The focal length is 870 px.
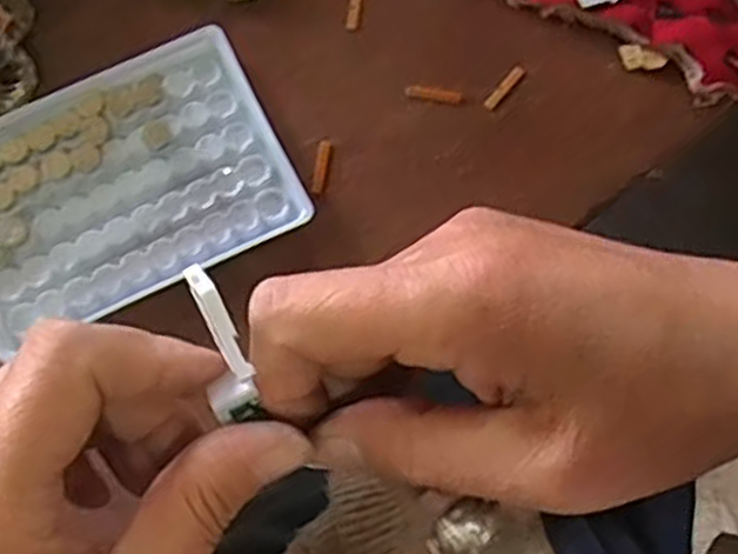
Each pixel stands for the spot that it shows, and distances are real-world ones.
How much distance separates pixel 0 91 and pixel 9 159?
2.9 cm

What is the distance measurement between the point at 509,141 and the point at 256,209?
0.340ft

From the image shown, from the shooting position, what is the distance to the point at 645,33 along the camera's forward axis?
1.176 ft

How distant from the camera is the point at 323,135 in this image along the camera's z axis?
348 mm

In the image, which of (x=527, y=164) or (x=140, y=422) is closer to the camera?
(x=140, y=422)

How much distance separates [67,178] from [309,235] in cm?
9.7

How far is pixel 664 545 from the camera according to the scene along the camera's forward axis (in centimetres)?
34.0

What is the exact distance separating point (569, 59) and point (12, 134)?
8.80 inches

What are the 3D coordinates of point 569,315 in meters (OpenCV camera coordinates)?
(0.044, 0.009, 0.192)

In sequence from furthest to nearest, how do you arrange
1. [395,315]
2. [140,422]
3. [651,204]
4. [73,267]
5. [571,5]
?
1. [651,204]
2. [571,5]
3. [73,267]
4. [140,422]
5. [395,315]

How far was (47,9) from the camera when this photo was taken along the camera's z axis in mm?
360

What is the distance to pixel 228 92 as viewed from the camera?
34.8cm

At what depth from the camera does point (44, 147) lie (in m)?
0.34

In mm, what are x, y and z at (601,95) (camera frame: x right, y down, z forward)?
(92, -72, 358)

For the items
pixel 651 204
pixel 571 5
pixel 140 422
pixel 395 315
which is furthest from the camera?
pixel 651 204

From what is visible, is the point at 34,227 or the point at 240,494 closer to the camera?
the point at 240,494

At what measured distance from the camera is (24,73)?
0.34 m

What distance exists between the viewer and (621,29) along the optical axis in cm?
36.0

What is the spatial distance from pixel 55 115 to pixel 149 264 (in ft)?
0.23

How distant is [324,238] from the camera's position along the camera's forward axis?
13.24 inches

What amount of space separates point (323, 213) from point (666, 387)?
0.17 m

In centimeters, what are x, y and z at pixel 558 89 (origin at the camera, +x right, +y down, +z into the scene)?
(7.6, -7.4, 35.8)

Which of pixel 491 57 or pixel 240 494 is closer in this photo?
pixel 240 494
